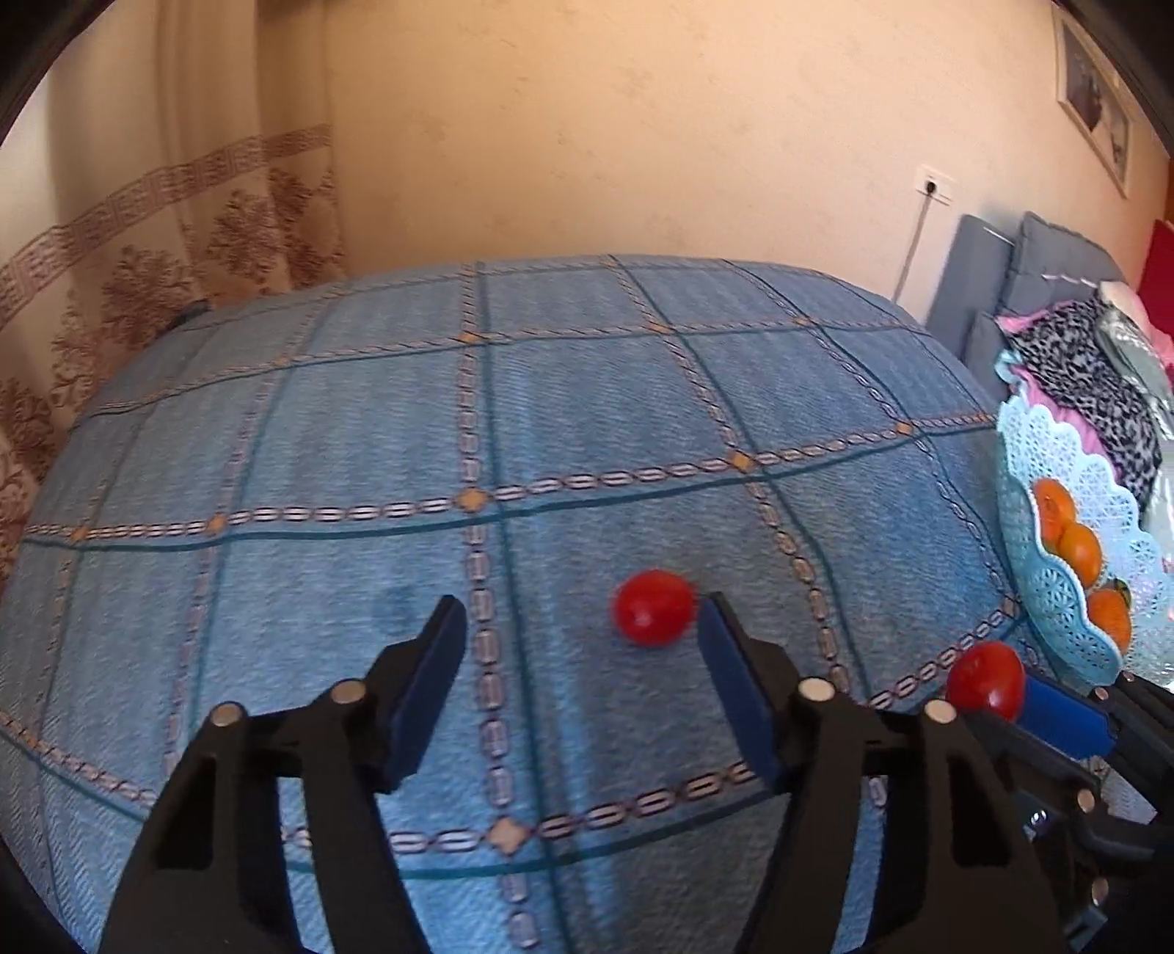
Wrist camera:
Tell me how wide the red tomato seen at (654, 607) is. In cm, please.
~2.6cm
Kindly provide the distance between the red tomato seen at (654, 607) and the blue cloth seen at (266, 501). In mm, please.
~175mm
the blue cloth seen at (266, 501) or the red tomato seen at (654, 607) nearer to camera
the red tomato
